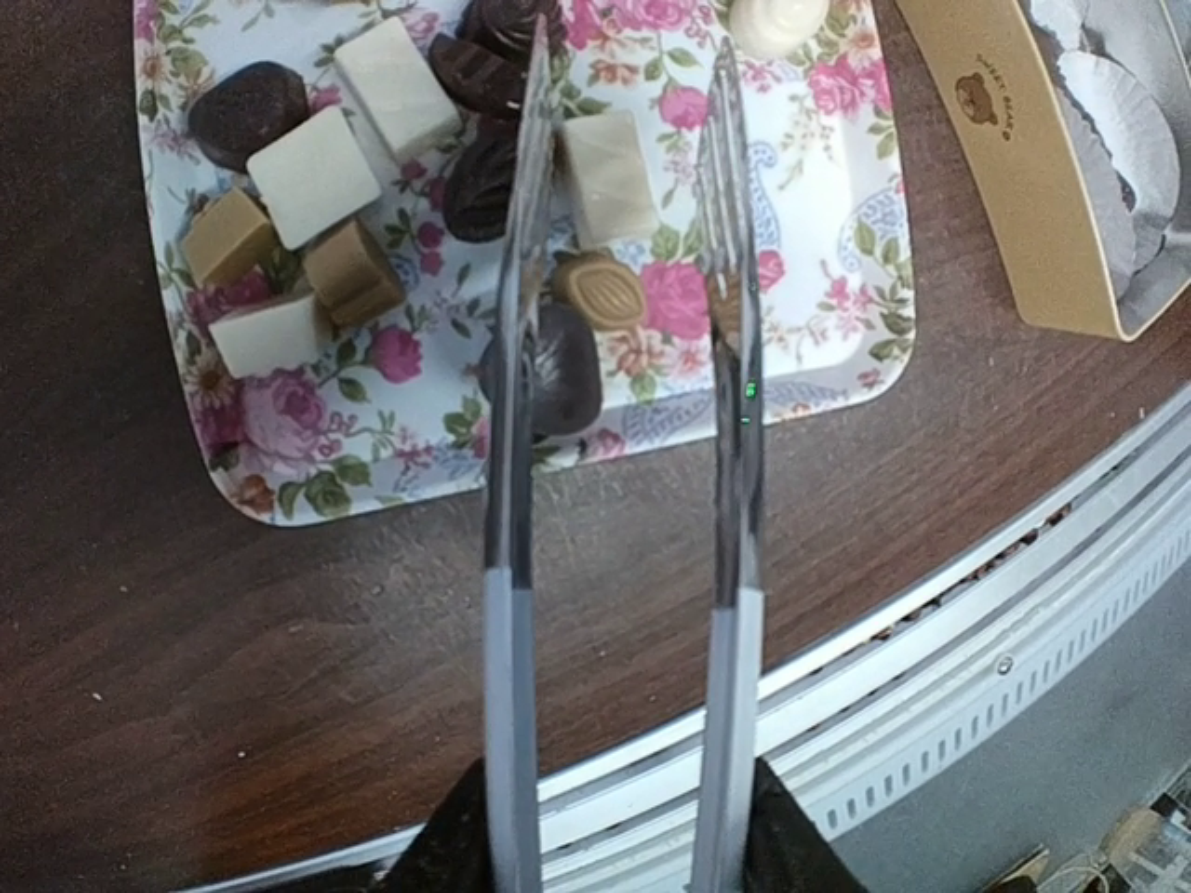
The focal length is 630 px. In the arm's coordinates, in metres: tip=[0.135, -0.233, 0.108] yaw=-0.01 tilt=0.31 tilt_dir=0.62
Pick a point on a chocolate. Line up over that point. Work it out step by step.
Chocolate: pixel (254, 106)
Where the gripper would land: (533, 559)
Offset right in the picture ≈ -0.073 m
Offset up in the picture ≈ 0.130 m
Picture right, in the arm's axes = (cos(yaw), sin(yaw)) = (cos(-0.01), sin(-0.01)) = (1.000, -0.010)
Picture up, in the arm's axes = (-sin(yaw), cos(yaw)) = (0.010, 1.000)
Move = offset right × picture right + offset up × picture up = -0.073 × (1.000, -0.010) + 0.130 × (0.010, 1.000) = (-0.072, 0.131) m
Goal = tip + move = (0.135, -0.233) + (-0.072, 0.131) = (0.063, -0.102) m
Length of the move = √((-0.072)² + 0.131²) = 0.149 m
Lined up before moving (within 0.02 m)? 0.149 ≥ 0.02, so no
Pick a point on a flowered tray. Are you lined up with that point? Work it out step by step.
Flowered tray: pixel (378, 426)
Where the gripper would land: (533, 559)
Offset right in the picture ≈ -0.043 m
Offset up in the picture ≈ 0.044 m
Picture right, in the arm's axes = (cos(yaw), sin(yaw)) = (cos(-0.01), sin(-0.01)) = (1.000, -0.010)
Picture up, in the arm's axes = (-sin(yaw), cos(yaw)) = (0.010, 1.000)
Move = offset right × picture right + offset up × picture up = -0.043 × (1.000, -0.010) + 0.044 × (0.010, 1.000) = (-0.043, 0.044) m
Goal = tip + move = (0.135, -0.233) + (-0.043, 0.044) = (0.092, -0.189) m
Length of the move = √((-0.043)² + 0.044²) = 0.062 m
Lined up (within 0.02 m)? 0.062 ≥ 0.02, so no
